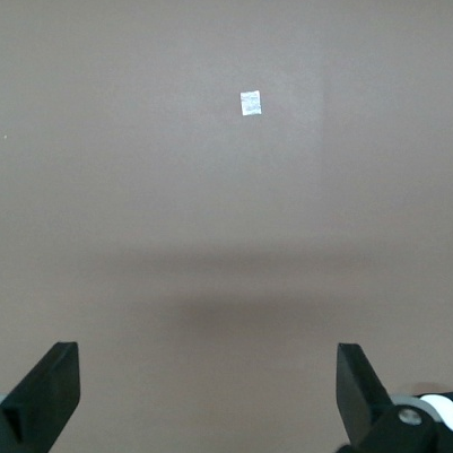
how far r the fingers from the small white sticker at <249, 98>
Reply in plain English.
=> From the end effector fingertips to the small white sticker at <249, 98> it is 43.6 centimetres.
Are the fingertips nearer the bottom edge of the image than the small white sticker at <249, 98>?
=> Yes.
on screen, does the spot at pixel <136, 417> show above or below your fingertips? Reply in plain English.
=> In the photo, the spot at pixel <136, 417> is below the fingertips.
